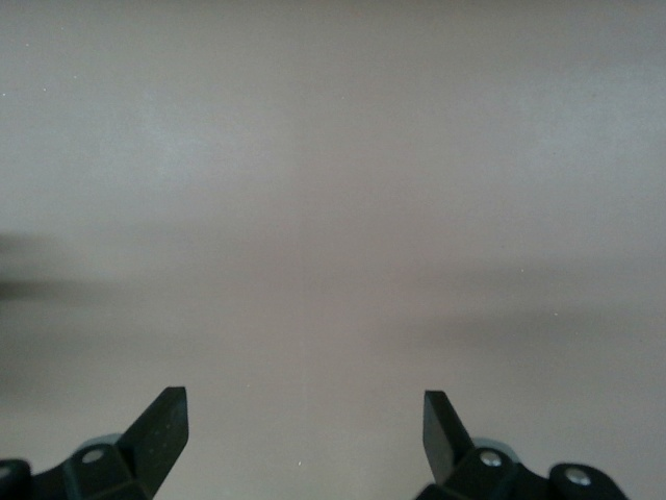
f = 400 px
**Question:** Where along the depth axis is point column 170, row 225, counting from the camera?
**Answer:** About 547 millimetres.

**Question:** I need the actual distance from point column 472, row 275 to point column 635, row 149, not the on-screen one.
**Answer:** I'd say 262 millimetres.

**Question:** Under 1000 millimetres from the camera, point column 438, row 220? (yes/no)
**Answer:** Yes.

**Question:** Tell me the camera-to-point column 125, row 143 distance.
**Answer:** Point column 125, row 143 sits about 533 millimetres away.

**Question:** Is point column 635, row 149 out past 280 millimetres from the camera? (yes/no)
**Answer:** Yes.

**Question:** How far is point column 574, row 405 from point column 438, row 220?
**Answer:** Looks like 332 millimetres.

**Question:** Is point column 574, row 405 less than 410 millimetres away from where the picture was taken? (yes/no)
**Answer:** No.

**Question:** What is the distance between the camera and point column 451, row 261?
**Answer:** That's 544 millimetres.

